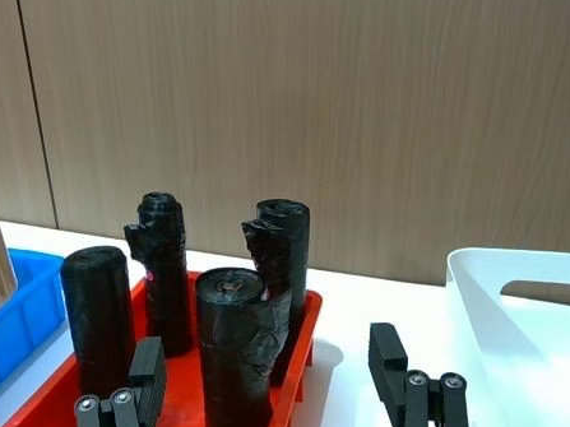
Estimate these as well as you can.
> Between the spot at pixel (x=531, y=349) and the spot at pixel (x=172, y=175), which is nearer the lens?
the spot at pixel (x=531, y=349)
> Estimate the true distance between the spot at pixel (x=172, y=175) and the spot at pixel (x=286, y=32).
about 0.239 m
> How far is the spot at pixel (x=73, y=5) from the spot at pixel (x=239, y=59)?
about 0.227 m
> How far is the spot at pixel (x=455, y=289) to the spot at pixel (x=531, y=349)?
about 0.146 m
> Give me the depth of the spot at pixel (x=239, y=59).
about 0.572 m
